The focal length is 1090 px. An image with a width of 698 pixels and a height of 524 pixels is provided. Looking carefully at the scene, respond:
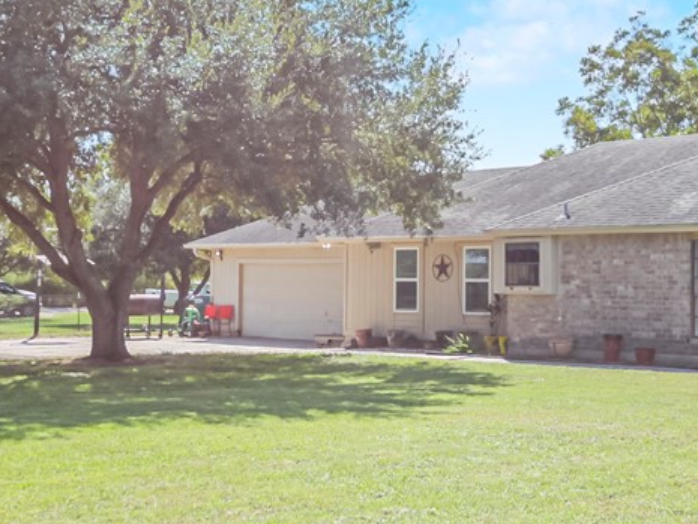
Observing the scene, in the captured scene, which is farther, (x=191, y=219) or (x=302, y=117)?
(x=191, y=219)

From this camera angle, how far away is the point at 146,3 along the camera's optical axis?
57.7 ft

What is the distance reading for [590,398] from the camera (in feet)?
41.5

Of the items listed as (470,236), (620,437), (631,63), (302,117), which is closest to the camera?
(620,437)

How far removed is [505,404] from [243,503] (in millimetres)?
6011

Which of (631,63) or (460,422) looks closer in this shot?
(460,422)

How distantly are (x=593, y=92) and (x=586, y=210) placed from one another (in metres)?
22.4

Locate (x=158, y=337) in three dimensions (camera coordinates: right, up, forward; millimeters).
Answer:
(-4793, -1904, 28236)

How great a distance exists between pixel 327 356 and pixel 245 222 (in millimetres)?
12749

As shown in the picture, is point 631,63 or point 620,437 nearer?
point 620,437

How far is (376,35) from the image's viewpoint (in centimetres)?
1860

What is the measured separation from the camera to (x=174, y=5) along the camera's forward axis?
58.6 feet

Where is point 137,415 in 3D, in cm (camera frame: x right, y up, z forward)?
(-217, -159, 1155)

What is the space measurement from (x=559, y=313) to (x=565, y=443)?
1088cm

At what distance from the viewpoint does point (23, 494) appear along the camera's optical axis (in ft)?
23.4

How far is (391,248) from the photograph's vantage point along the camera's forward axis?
79.5 feet

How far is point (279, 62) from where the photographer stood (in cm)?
1733

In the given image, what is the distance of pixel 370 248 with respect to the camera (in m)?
24.5

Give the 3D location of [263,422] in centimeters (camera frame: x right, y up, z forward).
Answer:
(-82, -156, 1072)

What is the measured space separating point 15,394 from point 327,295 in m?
12.8

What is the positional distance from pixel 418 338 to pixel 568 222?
5.57 meters

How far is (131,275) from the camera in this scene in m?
19.8

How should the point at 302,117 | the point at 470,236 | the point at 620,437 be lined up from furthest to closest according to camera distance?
the point at 470,236 > the point at 302,117 > the point at 620,437
